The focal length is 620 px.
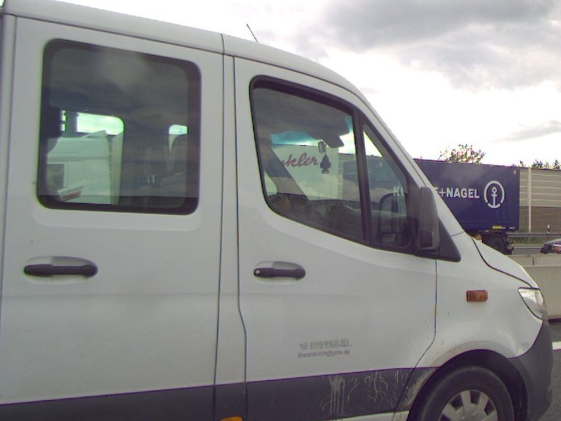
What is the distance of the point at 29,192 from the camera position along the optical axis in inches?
97.8

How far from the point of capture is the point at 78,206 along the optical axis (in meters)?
2.51

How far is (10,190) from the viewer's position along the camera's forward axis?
2522 millimetres

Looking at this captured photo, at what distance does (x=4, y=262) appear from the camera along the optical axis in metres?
2.46

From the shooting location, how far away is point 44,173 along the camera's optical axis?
96.1 inches

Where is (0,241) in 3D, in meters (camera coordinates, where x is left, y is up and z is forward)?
(1.01, -0.11, 2.47)

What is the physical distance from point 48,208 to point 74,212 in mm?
94

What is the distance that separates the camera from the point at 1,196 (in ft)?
7.95

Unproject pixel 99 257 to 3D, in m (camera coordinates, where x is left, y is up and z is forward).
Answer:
(0.71, -0.18, 2.63)

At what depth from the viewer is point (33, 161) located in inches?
96.6

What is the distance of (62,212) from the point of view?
8.45ft

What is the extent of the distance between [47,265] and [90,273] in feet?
0.54

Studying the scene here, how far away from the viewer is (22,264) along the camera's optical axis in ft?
8.15

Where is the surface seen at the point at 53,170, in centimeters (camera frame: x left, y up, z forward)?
(85, 15, 255)
